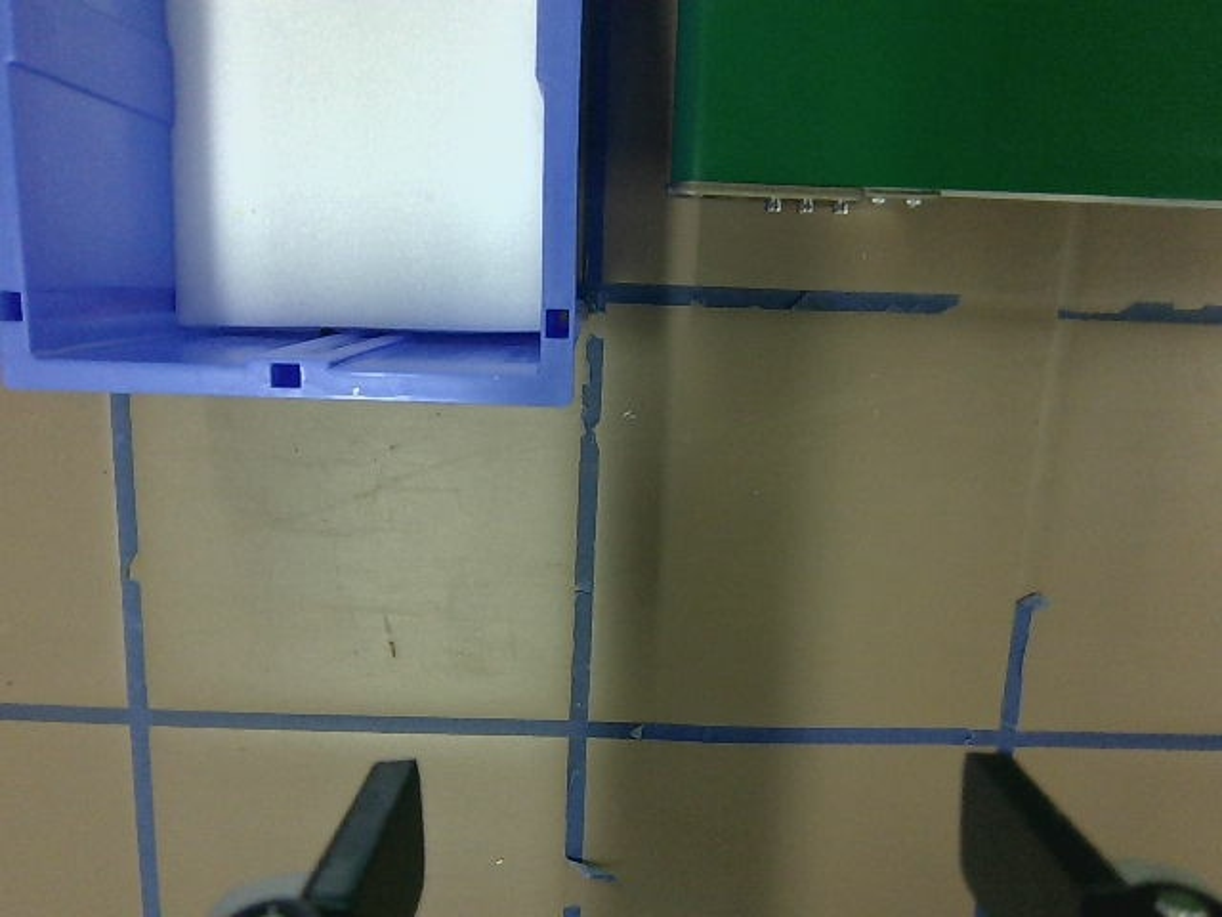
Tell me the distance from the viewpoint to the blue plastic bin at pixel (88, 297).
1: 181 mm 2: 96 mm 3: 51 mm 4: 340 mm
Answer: 4
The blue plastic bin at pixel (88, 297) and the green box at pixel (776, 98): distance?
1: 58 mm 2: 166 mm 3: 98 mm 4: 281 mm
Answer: 4
